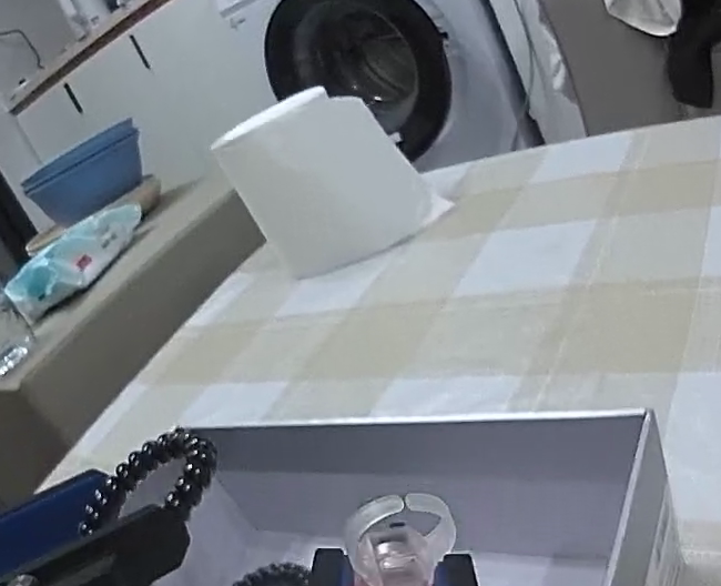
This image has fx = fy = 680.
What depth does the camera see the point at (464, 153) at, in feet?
4.8 ft.

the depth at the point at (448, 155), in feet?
4.8 ft.

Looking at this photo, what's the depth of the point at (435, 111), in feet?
4.6 ft.

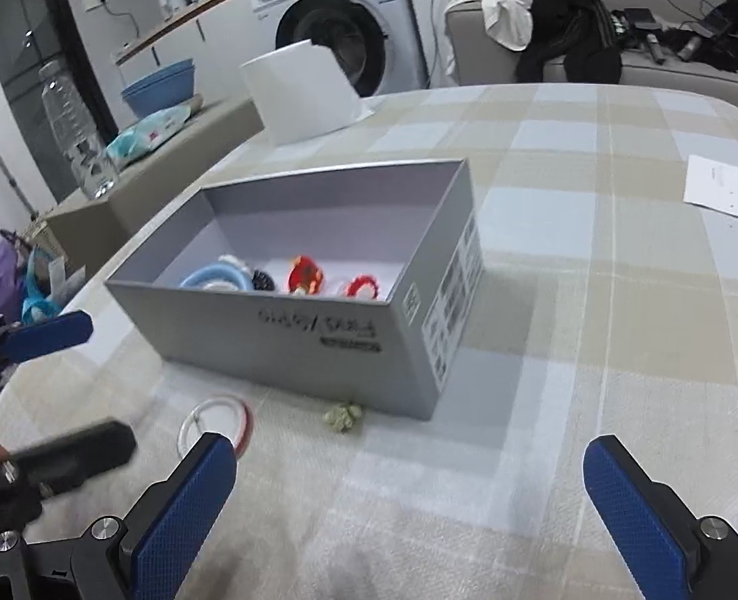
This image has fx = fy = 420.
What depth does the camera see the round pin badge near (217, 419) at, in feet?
0.6 ft.

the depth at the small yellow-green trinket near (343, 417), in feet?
0.5 ft.

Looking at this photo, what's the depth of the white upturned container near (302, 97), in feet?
1.5 ft.

